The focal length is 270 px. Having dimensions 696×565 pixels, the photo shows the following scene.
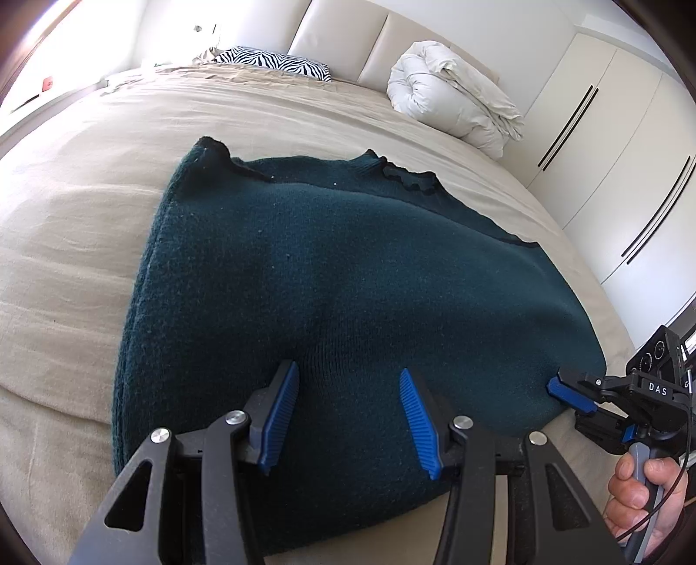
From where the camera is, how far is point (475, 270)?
19.4cm

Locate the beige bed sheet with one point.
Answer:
[78, 243]

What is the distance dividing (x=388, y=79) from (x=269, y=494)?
5.929 ft

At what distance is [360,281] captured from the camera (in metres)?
0.141

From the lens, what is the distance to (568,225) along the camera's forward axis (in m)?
1.321

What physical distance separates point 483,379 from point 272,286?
130 mm

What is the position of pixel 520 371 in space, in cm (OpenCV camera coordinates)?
(12.2, 5.1, 15.5)

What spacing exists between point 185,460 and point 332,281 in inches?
4.02

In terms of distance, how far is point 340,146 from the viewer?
1.024 ft

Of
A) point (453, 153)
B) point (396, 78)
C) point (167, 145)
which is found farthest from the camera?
point (396, 78)

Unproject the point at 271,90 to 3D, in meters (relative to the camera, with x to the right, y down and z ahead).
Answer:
(-0.178, -0.490, 0.469)

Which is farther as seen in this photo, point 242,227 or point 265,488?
point 242,227

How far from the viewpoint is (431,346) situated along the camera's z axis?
137mm

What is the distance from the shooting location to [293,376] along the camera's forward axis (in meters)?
0.099

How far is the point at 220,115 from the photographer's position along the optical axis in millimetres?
266

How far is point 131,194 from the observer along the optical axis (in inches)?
5.02

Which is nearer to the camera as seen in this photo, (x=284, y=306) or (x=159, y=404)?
(x=159, y=404)

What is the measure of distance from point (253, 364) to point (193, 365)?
2.4cm
